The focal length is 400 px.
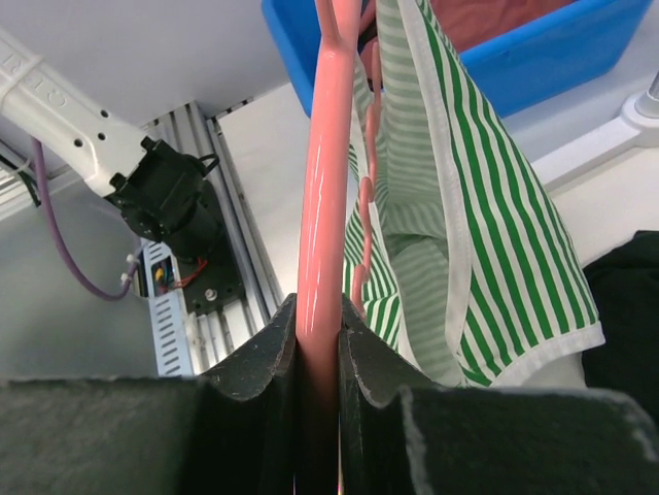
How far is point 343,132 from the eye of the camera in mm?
115

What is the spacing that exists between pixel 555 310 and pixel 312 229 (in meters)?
0.195

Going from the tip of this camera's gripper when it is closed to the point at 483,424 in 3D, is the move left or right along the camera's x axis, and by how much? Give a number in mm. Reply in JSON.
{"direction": "right", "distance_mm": 16}

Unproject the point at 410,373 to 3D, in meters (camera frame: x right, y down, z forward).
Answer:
(0.016, 0.025, 0.082)

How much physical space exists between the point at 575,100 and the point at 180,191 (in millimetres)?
451

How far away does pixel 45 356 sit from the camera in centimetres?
49.0

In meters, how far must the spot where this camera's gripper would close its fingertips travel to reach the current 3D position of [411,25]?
0.126

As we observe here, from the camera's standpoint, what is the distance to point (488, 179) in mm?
221

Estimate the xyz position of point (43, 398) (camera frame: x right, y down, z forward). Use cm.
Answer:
(-2.4, 1.2, 3.3)

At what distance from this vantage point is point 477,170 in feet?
0.712

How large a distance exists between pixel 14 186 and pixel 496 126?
0.806 meters

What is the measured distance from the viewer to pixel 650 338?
28.1 cm

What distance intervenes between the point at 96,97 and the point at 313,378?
0.696 metres

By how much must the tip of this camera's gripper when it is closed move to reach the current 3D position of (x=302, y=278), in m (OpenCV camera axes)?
(-0.003, -0.013, -0.045)

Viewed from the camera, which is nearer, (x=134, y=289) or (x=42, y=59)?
(x=42, y=59)

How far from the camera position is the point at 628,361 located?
283mm

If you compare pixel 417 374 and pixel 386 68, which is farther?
pixel 386 68

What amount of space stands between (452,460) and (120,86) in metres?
0.742

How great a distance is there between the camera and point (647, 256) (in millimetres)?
313

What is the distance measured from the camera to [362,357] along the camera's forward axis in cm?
9.1

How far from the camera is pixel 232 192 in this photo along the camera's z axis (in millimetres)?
553

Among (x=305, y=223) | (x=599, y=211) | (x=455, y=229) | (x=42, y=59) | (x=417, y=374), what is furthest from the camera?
(x=599, y=211)

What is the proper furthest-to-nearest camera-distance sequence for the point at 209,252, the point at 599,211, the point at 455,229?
the point at 209,252, the point at 599,211, the point at 455,229

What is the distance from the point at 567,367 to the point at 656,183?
0.209 m

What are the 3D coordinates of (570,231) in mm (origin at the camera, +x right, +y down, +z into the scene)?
(232, -19, 385)

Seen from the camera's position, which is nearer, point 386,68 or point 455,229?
point 386,68

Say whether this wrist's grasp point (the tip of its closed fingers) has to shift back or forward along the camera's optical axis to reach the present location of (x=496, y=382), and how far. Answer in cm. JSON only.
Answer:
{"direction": "forward", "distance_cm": 8.5}
